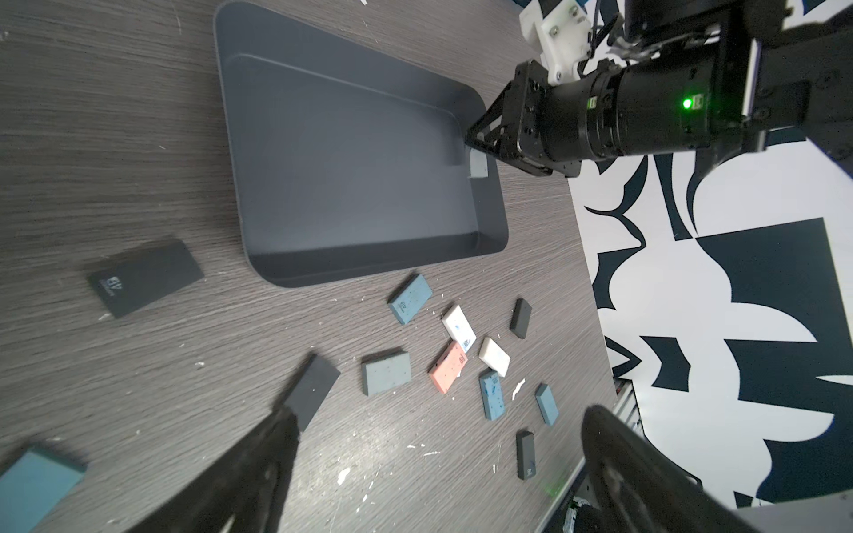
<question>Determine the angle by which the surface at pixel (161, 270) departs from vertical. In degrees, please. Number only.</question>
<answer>87</answer>
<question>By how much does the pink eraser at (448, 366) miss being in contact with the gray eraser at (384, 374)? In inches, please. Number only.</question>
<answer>1.2</answer>
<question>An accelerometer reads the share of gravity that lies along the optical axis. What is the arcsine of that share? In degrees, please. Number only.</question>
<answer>50</answer>
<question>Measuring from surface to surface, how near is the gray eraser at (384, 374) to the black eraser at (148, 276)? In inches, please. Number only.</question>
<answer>5.1</answer>
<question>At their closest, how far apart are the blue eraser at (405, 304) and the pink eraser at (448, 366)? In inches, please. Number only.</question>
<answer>2.1</answer>
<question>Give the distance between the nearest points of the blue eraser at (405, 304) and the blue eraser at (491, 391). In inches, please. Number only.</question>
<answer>4.5</answer>
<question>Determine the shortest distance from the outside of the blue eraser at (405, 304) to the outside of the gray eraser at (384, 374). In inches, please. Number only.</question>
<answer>1.0</answer>
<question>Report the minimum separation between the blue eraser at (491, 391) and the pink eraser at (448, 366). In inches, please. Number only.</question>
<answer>1.4</answer>
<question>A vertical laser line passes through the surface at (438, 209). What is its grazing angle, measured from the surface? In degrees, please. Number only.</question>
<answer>89</answer>
